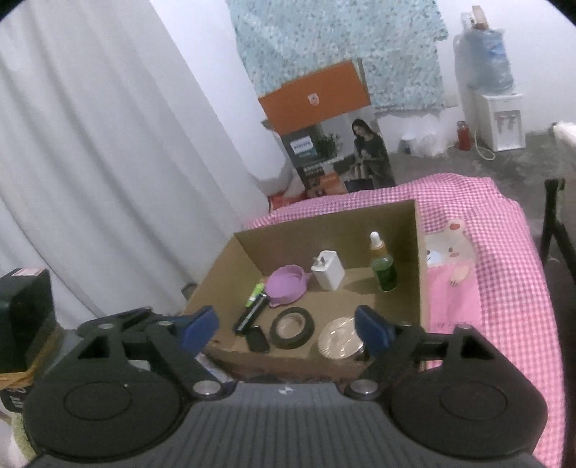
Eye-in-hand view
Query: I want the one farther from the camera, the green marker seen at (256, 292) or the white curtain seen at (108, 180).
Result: white curtain
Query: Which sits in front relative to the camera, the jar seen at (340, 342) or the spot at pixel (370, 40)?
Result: jar seen at (340, 342)
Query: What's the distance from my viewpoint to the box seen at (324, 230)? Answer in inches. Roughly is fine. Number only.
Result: 15
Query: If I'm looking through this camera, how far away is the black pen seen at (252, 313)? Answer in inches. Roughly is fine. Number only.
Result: 16
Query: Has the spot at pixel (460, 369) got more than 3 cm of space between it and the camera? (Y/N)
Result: Y
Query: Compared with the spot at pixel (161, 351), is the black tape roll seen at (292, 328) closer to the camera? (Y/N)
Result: N
